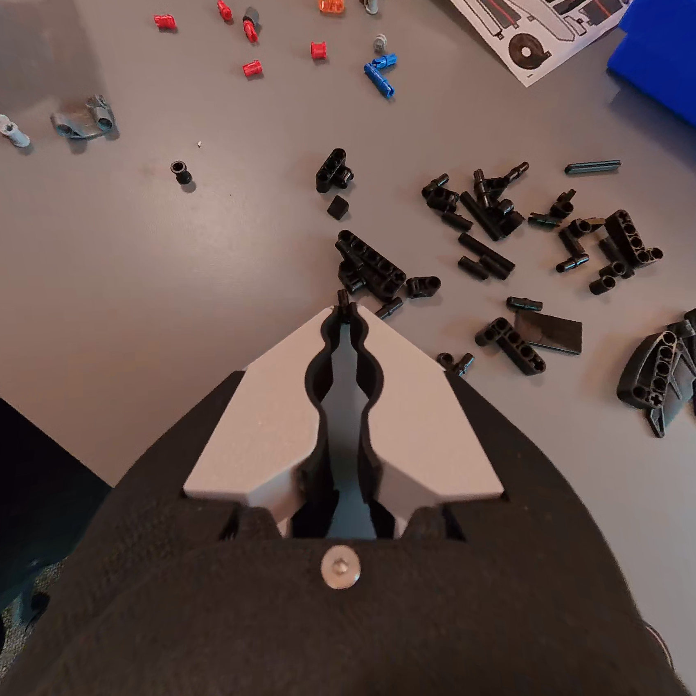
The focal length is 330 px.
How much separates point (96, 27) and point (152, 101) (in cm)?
6.1

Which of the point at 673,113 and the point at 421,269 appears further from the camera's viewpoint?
the point at 673,113

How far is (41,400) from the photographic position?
0.137 meters

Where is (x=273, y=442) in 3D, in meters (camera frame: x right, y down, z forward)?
(-0.017, 0.021, 0.074)

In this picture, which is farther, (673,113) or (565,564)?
(673,113)

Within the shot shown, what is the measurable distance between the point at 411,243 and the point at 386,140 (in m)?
0.064

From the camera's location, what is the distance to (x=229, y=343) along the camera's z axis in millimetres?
149

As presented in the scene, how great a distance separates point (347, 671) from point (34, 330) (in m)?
0.177

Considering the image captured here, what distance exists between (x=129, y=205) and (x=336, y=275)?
10.7cm

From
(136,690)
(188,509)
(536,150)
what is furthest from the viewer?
(536,150)

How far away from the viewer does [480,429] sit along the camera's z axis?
0.256 ft

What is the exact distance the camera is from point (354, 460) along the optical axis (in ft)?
0.468

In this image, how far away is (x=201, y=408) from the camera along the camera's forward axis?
8.2 centimetres

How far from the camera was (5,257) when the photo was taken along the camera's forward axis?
0.485 ft

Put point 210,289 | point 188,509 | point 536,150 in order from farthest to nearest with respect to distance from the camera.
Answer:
point 536,150, point 210,289, point 188,509

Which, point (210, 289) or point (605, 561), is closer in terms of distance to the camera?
point (605, 561)

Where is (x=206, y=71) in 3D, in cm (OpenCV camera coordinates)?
(-7.9, -15.5, 18.0)

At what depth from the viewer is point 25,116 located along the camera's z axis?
6.46 inches

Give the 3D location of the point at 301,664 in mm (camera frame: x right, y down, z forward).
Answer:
(-6, 39, 41)

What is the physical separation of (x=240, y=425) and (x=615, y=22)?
332 mm

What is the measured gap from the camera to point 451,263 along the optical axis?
16.7cm

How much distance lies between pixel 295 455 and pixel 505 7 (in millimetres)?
292

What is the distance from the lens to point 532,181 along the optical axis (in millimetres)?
182
